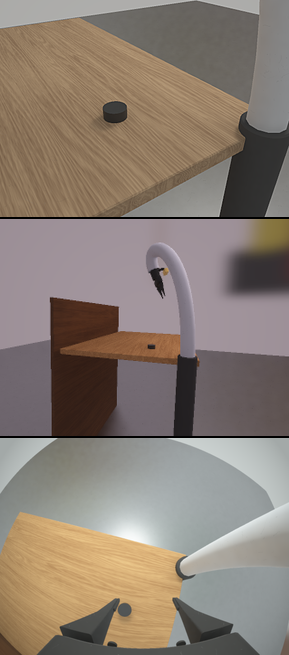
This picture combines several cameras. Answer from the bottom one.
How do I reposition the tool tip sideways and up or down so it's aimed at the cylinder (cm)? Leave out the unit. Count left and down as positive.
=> [+6.8, +15.7]
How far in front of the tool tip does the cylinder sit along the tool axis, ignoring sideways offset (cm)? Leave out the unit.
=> 23.5
